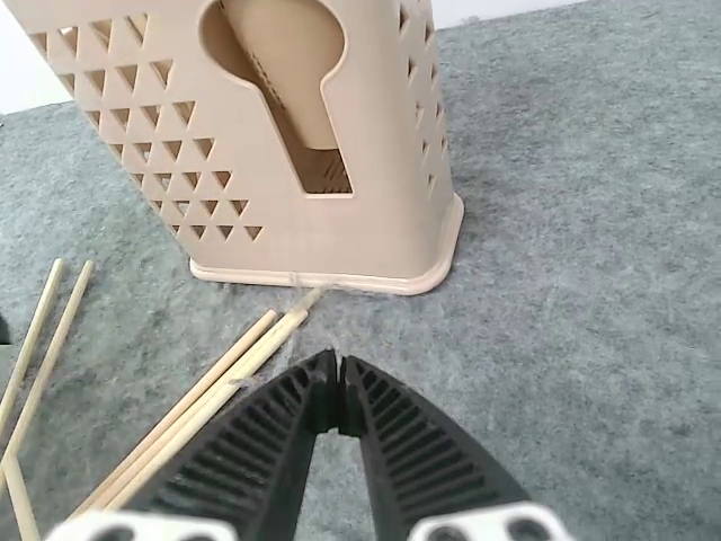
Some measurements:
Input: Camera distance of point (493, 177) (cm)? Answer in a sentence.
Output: Its depth is about 27 cm.
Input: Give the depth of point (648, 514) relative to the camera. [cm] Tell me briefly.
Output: Somewhere near 16 cm.
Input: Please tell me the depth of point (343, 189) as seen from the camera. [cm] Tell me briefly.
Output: About 21 cm from the camera.
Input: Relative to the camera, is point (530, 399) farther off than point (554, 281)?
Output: No.
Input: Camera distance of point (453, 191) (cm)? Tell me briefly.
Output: Around 26 cm.
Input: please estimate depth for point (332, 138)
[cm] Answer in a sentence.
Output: I'd say 19 cm.
